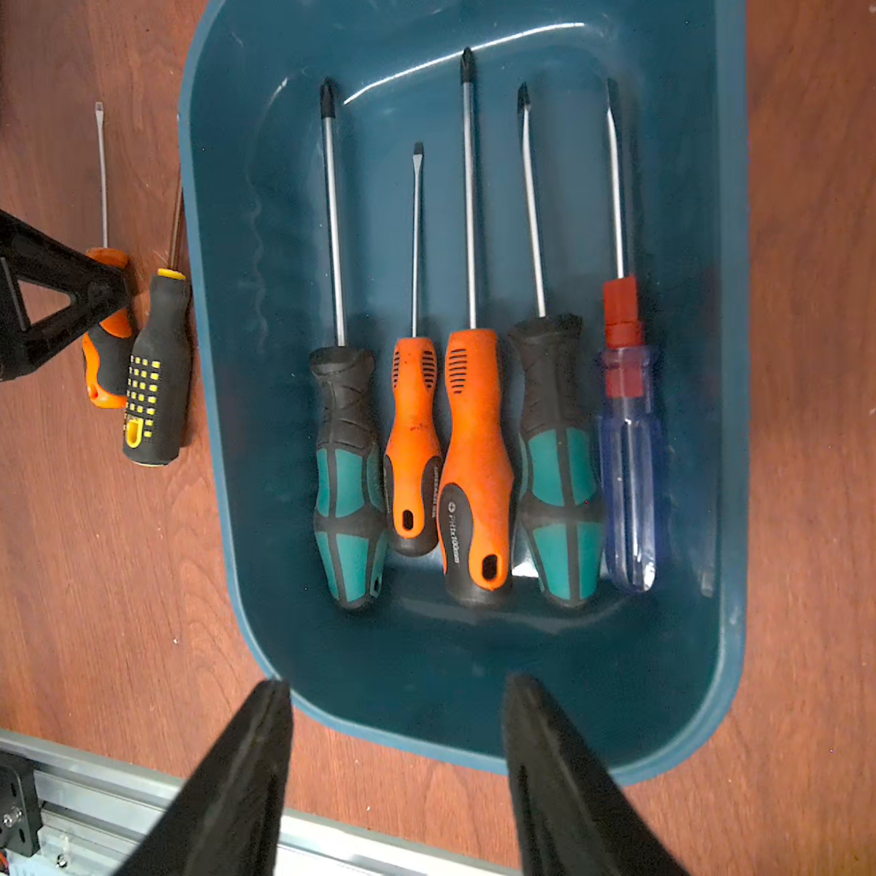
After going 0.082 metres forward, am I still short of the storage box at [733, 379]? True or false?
False.
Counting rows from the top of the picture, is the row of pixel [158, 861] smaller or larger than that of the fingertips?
Larger.
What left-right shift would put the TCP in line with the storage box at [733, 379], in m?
Right 0.074 metres.
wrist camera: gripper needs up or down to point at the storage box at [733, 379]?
Up.
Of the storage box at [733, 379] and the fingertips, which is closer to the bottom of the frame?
The fingertips.
